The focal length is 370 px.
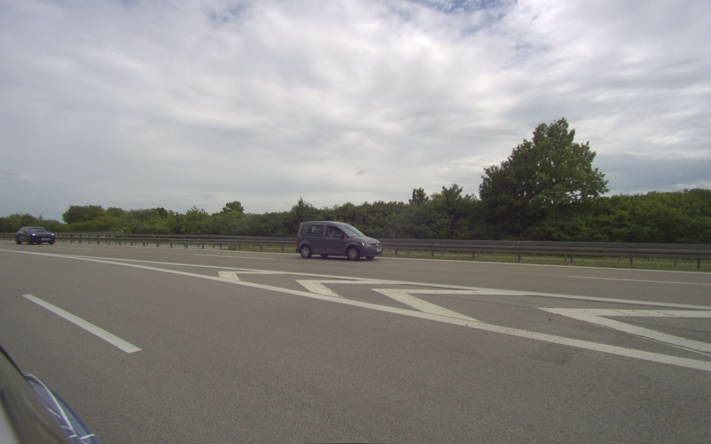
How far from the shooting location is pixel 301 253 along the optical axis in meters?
17.9

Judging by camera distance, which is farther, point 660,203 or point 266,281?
point 660,203

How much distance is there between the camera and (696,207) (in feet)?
91.1

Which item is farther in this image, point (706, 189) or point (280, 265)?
point (706, 189)

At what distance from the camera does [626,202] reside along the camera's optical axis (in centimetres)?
3160

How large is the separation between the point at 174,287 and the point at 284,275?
310 cm

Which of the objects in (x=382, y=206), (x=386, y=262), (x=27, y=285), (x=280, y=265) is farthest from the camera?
(x=382, y=206)

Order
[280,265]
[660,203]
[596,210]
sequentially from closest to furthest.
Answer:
[280,265] < [660,203] < [596,210]

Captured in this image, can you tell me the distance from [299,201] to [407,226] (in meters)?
15.4

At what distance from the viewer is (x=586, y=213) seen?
109 feet

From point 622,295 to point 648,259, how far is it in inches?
447

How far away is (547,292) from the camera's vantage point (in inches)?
321

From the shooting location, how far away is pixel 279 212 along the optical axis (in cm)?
5447

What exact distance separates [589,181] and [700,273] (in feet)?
80.1

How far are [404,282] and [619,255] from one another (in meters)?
9.99

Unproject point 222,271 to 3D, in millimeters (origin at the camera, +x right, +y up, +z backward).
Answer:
(-4284, -1659, -12360)

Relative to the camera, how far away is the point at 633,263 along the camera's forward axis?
15813 mm

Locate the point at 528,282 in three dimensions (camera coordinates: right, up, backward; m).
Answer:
(4.55, -1.54, -9.42)

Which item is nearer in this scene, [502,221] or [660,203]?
[660,203]

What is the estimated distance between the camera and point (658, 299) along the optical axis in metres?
7.14

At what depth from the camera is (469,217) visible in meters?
39.4

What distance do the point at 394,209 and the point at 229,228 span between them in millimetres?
25513

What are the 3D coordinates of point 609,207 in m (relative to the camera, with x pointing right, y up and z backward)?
(23.15, 1.14, -32.98)
